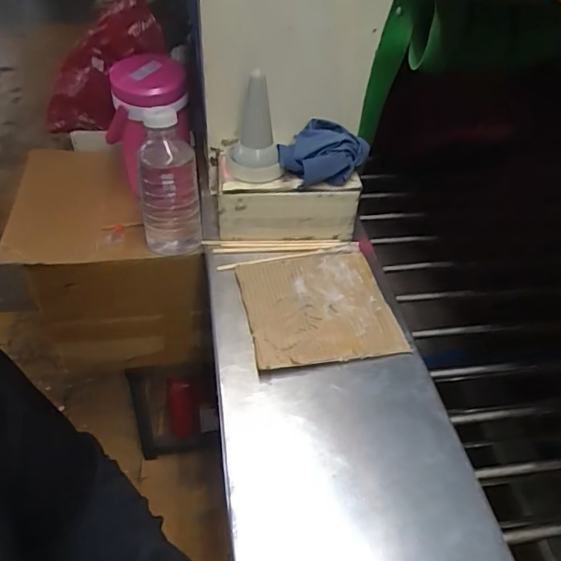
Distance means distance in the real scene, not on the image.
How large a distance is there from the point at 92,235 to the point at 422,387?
595 mm

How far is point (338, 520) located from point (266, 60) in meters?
0.788

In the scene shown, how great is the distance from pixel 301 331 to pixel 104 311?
17.54 inches

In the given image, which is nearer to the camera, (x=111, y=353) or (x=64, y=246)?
(x=64, y=246)

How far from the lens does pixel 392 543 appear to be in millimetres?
437

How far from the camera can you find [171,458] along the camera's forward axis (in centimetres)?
130.1

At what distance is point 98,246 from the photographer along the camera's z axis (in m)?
0.825

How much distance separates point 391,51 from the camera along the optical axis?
70.7cm

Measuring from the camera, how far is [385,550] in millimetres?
431

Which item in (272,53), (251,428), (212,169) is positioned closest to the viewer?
(251,428)

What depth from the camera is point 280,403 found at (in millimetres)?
534

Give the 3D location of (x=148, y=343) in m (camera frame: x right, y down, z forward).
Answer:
(-0.250, 0.119, 0.953)

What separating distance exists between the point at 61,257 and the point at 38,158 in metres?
0.268

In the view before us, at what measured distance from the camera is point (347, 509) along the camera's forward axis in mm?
455

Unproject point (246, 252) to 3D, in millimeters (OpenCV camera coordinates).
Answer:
(-49, -41, 728)

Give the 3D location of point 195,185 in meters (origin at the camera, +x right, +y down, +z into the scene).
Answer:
(-0.135, -0.150, 0.798)

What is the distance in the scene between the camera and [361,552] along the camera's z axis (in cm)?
42.9

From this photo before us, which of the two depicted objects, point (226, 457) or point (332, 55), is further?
point (332, 55)

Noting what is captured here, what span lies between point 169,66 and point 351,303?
1.578 ft

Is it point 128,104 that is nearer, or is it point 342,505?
point 342,505

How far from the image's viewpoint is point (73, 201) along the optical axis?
0.897 meters

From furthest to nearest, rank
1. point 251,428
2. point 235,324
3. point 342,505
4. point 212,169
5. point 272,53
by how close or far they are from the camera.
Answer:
point 272,53
point 212,169
point 235,324
point 251,428
point 342,505

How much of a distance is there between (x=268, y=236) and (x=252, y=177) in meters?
0.092
